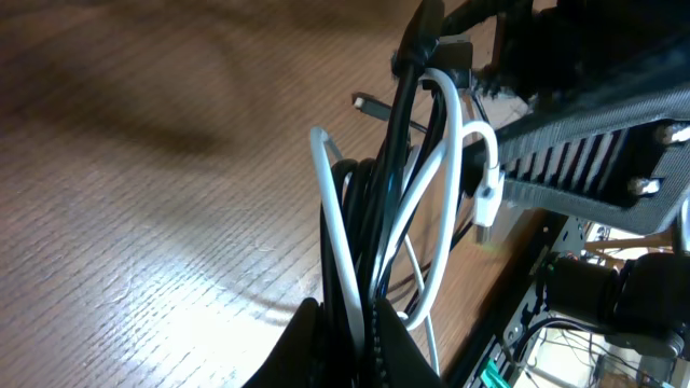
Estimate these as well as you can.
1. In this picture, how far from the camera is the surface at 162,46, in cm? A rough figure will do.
The depth is 17 centimetres.
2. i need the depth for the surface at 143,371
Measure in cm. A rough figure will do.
18 centimetres, roughly.
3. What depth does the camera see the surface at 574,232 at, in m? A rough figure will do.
About 0.43 metres from the camera.
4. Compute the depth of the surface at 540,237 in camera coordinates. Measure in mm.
417 millimetres, roughly.
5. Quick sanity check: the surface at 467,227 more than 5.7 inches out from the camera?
Yes
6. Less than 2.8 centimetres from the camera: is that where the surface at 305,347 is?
No
